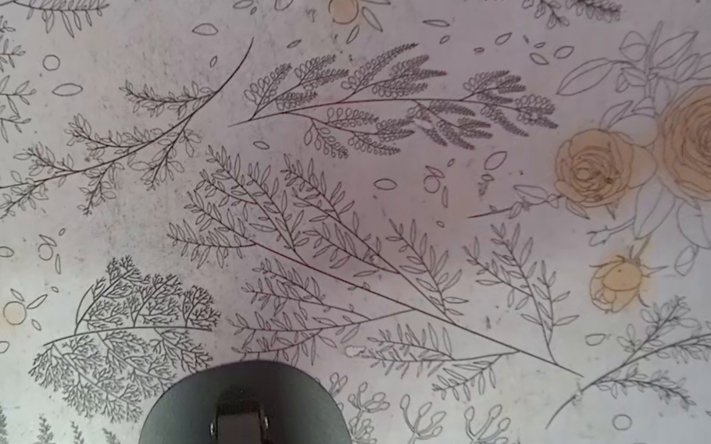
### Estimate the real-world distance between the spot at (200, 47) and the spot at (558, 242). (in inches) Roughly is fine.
Around 6 inches

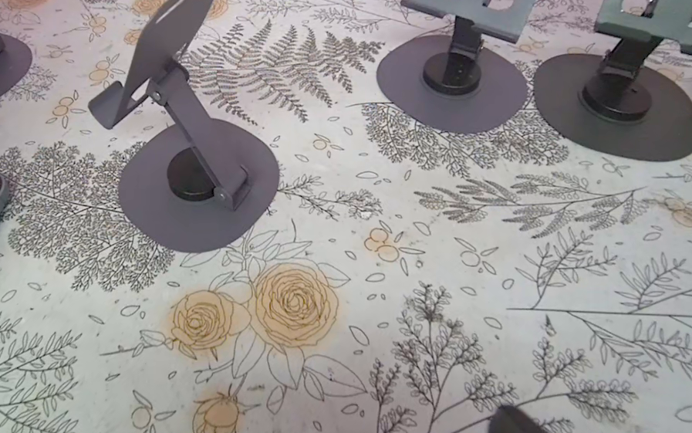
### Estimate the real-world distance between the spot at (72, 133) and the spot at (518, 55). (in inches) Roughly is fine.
Around 11 inches

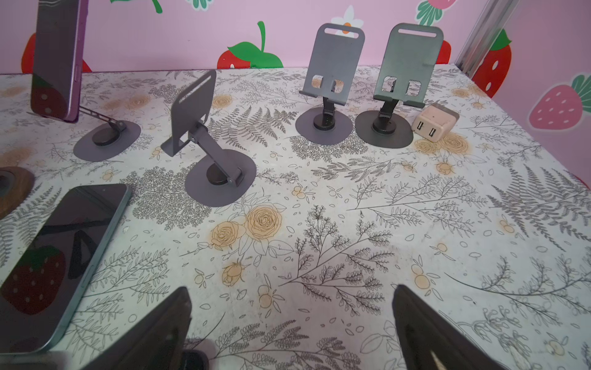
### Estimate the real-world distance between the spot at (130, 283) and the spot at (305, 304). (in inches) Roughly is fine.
Around 6 inches

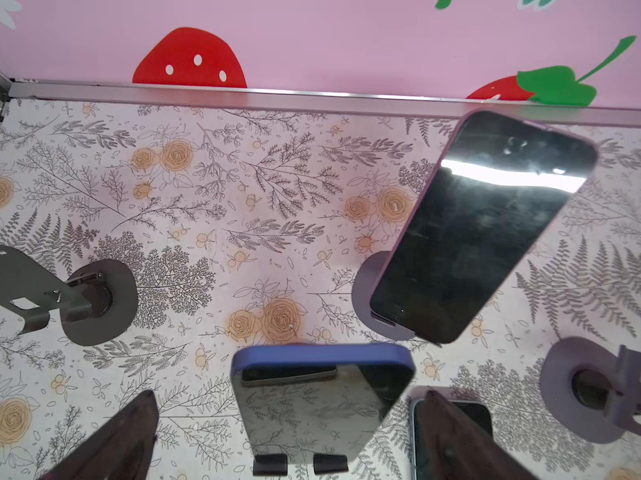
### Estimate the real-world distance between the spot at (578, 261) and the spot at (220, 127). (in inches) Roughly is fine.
Around 17 inches

